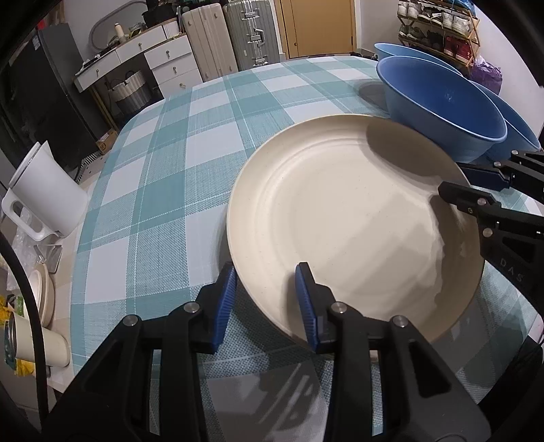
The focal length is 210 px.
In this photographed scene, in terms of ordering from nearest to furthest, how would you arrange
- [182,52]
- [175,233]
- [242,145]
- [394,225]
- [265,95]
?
[394,225] → [175,233] → [242,145] → [265,95] → [182,52]

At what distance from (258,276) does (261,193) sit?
71mm

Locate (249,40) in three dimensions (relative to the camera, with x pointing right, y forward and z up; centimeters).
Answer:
(-14.5, 144.4, 158.9)

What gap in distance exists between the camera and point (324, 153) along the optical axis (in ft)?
0.651

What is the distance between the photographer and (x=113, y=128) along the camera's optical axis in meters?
1.711

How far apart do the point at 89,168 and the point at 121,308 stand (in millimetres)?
2226

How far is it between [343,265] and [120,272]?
23.4 cm

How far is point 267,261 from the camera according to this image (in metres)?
0.143

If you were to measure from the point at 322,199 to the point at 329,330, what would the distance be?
12.7cm

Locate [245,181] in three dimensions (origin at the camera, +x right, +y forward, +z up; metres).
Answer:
(-0.015, 0.166, 0.025)

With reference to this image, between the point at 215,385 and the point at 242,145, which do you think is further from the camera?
the point at 242,145

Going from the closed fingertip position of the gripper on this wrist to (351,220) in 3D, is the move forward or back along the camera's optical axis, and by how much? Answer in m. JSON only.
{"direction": "forward", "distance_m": 0.037}

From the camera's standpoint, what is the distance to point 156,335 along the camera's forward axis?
61mm

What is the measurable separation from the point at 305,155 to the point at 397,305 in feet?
0.516

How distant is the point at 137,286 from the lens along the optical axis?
0.180m

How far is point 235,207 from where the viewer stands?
5.86 inches

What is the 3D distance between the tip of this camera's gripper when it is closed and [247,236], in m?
0.026

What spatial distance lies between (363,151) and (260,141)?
5.56 inches

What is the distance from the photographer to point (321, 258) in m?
0.151

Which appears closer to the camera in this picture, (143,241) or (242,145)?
(143,241)

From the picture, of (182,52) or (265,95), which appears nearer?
(265,95)

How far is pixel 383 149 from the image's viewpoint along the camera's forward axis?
0.196 m

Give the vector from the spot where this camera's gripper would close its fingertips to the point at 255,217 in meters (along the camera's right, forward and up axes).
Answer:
(-0.007, 0.029, 0.031)

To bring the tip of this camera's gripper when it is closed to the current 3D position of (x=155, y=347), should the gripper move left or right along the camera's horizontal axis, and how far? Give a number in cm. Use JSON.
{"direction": "left", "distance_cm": 4.2}

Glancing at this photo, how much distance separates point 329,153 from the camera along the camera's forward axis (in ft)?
0.651

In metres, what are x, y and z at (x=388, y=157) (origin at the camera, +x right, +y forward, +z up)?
(0.136, 0.193, 0.060)

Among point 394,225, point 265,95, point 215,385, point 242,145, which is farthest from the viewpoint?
point 265,95
